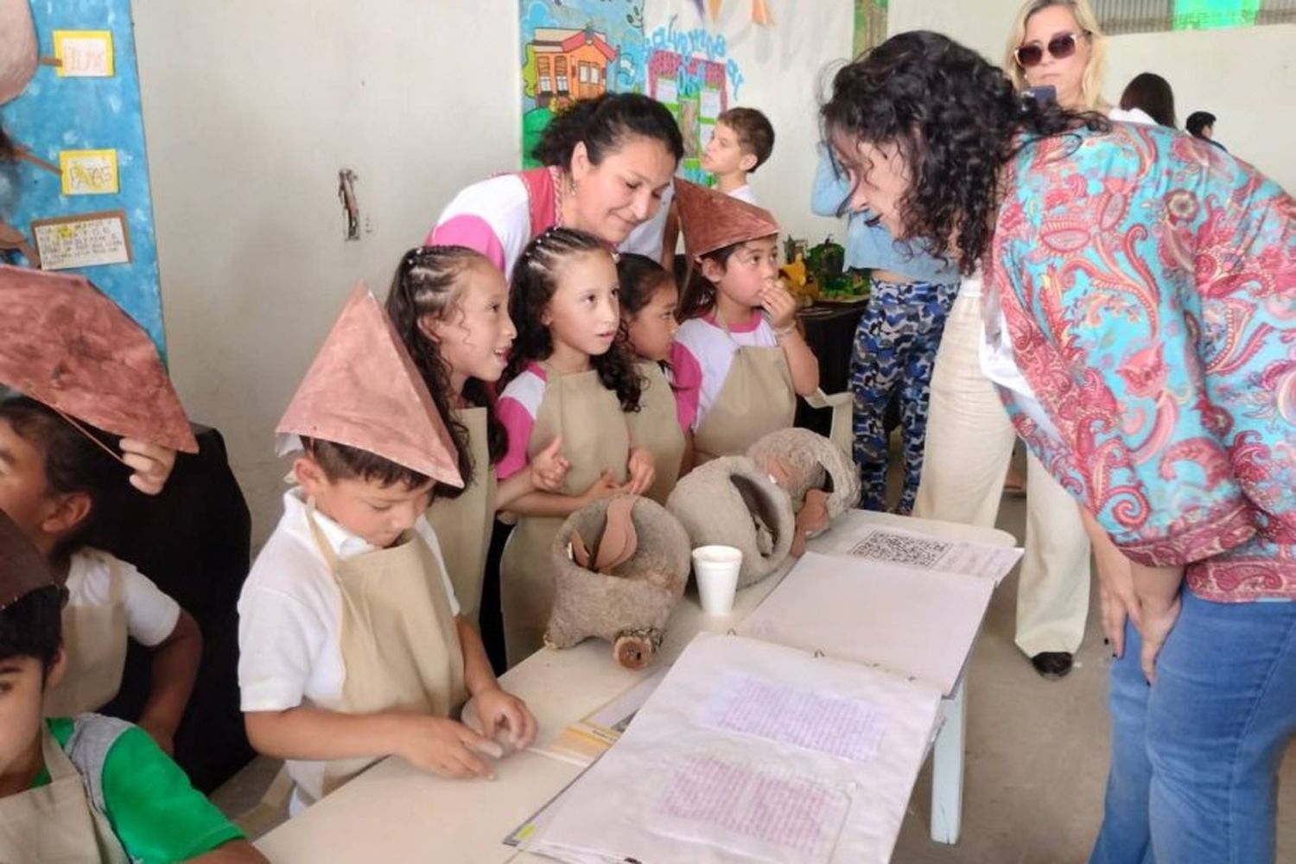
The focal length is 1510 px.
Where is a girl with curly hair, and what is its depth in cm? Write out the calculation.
Pixel: (562, 407)
Edge pixels: (538, 648), (581, 232)
Size in the image = √((581 - 538)² + (648 - 232)²) = 418 px
True size ≈ 69.9 cm
Depth = focal length · true size / size in the image = 1510 · 69.9 / 418 = 252.5 cm
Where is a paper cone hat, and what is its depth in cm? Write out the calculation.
Pixel: (371, 397)
Edge pixels: (324, 339), (451, 485)
Size in the image = √((451 - 324)² + (485 - 339)²) = 194 px
True size ≈ 22.7 cm
Depth = focal length · true size / size in the image = 1510 · 22.7 / 194 = 176.7 cm
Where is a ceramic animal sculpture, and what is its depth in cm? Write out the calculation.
Pixel: (619, 576)
Edge pixels: (601, 638), (639, 498)
Size in the image = √((639 - 601)² + (638 - 498)²) = 145 px
True size ≈ 18.8 cm
Depth = focal length · true size / size in the image = 1510 · 18.8 / 145 = 195.8 cm
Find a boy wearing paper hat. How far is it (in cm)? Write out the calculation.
Pixel: (363, 581)
Edge pixels: (355, 289), (367, 763)
Size in the image = √((367 - 355)² + (763 - 289)²) = 474 px
True size ≈ 56.2 cm
Depth = focal length · true size / size in the image = 1510 · 56.2 / 474 = 179.0 cm
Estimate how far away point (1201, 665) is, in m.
1.737
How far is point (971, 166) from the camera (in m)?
1.617
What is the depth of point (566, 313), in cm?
250.2
